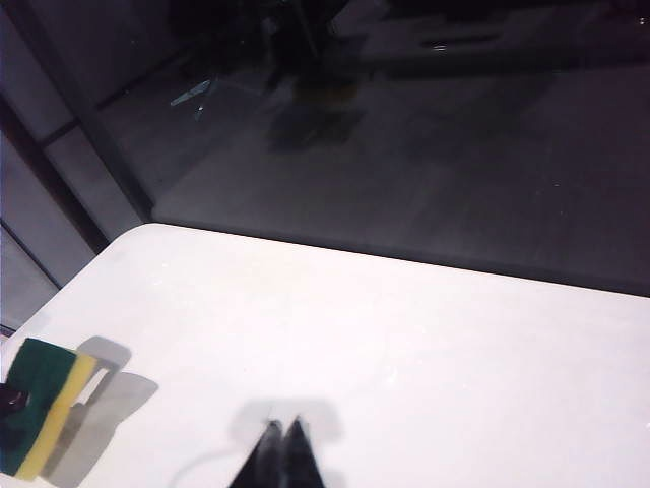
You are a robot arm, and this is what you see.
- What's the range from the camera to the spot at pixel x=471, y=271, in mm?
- Roughly 474 millimetres
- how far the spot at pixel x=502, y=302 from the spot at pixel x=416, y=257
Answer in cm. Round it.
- Roughly 11 centimetres
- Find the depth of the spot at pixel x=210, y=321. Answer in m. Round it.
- Roughly 0.51 metres
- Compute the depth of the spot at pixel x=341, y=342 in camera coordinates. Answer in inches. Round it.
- Roughly 17 inches
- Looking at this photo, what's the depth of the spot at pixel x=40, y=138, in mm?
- Roughly 625 millimetres
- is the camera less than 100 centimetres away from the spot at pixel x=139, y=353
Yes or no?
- Yes
